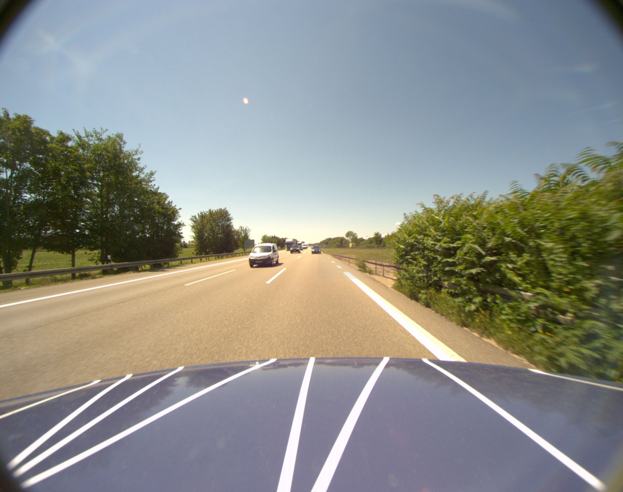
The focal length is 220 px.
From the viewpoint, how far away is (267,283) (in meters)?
9.86

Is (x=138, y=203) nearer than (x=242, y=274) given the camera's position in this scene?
No

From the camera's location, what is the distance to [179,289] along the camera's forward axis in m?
9.06

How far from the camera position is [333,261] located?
20.4 meters

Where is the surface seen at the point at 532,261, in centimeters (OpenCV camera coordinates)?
(324, 19, 322)

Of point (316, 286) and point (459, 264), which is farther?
point (316, 286)

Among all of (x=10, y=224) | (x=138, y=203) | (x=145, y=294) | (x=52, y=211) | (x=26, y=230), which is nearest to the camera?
(x=145, y=294)

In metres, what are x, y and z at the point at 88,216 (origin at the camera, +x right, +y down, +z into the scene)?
(-17.85, -2.57, 17.44)

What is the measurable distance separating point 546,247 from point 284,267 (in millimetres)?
14146

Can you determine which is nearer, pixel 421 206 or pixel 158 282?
pixel 421 206

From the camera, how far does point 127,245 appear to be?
20.5 m

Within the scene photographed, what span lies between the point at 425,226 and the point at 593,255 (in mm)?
3531

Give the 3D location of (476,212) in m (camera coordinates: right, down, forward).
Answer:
(3.55, -0.77, 4.73)

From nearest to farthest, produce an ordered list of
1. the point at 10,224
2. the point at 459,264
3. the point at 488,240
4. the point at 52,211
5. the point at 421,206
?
the point at 488,240 → the point at 459,264 → the point at 421,206 → the point at 10,224 → the point at 52,211

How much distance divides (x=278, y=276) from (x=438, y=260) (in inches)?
325

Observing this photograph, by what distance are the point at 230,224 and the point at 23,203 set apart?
29758 millimetres

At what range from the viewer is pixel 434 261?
214 inches

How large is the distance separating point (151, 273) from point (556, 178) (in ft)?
131

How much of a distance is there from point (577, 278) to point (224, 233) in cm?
4464

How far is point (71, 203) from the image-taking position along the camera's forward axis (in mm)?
16405

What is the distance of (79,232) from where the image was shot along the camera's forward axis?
59.4 feet

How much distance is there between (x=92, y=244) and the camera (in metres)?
16.9

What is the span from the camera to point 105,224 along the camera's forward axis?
63.5 feet
